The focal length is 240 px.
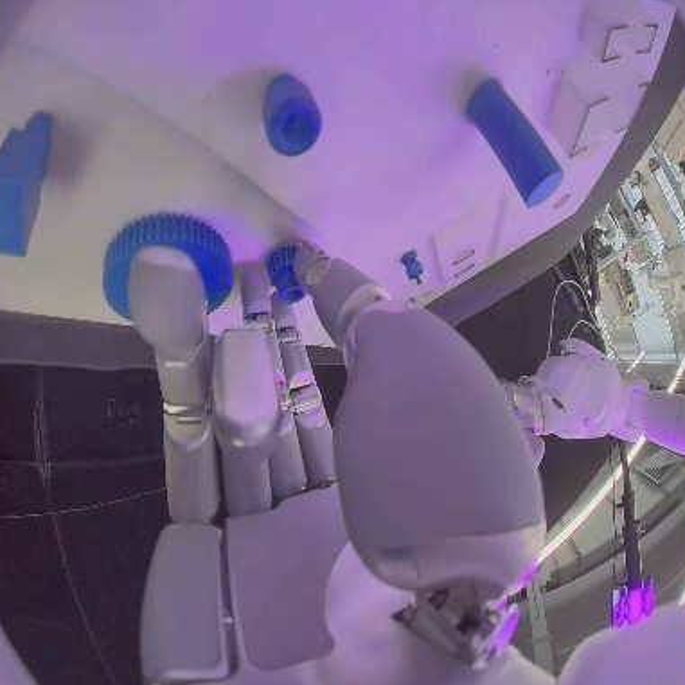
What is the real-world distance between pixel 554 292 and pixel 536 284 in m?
0.07

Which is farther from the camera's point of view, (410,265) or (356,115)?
(410,265)

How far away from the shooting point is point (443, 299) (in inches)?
13.60

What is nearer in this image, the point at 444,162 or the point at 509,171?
the point at 509,171

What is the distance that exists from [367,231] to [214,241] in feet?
0.25

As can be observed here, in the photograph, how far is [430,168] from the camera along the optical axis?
0.308 ft

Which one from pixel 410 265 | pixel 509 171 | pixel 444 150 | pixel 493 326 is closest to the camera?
pixel 509 171

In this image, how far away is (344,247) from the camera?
0.13 m

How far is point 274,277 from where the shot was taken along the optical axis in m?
0.12

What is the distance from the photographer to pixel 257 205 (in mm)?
94

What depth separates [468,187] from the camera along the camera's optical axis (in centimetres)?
12.9

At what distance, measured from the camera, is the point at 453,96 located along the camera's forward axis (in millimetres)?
62

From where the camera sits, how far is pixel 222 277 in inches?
4.11

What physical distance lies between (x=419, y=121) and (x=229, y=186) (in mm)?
73

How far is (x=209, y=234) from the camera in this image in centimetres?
9.0

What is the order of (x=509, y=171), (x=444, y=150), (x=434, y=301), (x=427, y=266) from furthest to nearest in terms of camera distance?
1. (x=434, y=301)
2. (x=427, y=266)
3. (x=444, y=150)
4. (x=509, y=171)

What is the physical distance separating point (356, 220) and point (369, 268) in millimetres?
69

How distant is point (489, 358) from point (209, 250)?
77.9cm

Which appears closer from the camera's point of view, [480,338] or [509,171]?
[509,171]

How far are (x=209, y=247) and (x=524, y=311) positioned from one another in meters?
0.82

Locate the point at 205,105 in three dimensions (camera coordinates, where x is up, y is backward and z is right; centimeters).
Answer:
(4.7, -4.3, -3.4)

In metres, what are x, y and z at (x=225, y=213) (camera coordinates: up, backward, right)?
(0.043, -0.089, -0.049)

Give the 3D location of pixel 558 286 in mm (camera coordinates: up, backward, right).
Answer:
(138, -554, 657)
